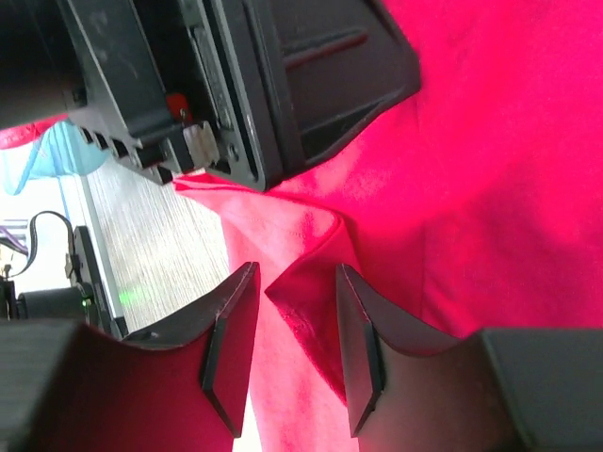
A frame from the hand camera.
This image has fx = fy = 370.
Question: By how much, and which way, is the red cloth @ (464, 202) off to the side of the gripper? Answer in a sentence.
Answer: The sideways correction needed to align the end effector with the red cloth @ (464, 202) is 6 centimeters to the right.

